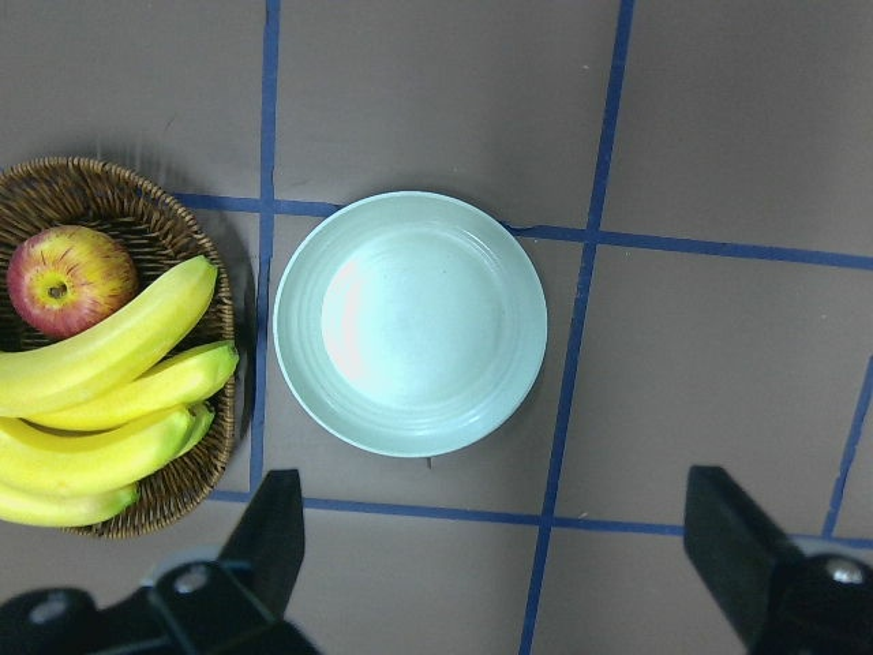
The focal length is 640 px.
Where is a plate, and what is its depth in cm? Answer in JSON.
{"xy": [411, 330], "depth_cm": 48.0}
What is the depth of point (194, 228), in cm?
42.6
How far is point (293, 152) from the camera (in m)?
0.45
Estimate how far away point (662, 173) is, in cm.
46.4
